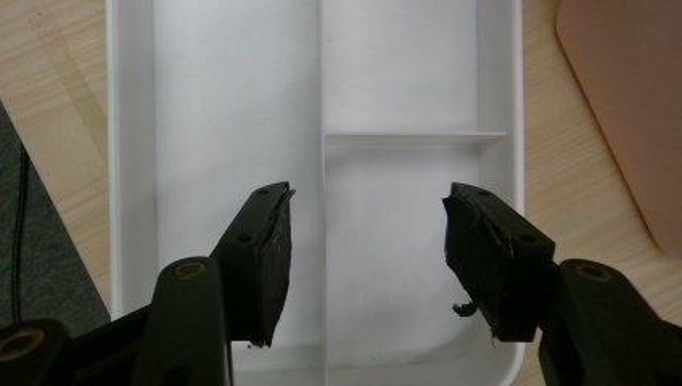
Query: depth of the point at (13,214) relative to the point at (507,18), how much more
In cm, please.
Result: 57.8
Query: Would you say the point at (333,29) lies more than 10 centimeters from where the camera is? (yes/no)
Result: yes
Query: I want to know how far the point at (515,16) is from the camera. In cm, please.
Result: 14.3
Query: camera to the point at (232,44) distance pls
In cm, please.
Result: 15.6
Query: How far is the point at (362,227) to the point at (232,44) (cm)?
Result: 10.2
